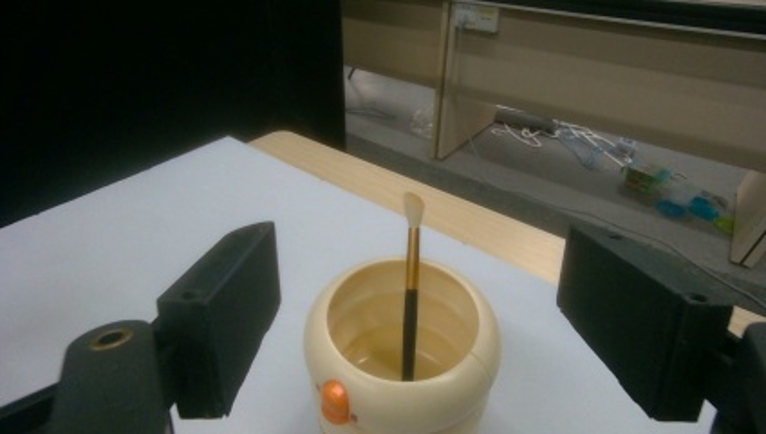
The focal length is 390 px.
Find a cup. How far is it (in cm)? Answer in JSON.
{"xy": [367, 402], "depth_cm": 17.0}
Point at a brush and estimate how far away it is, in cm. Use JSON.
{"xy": [407, 351], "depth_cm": 22.0}
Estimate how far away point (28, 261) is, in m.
0.37
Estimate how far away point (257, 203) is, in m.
0.45
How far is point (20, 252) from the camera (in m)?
0.38
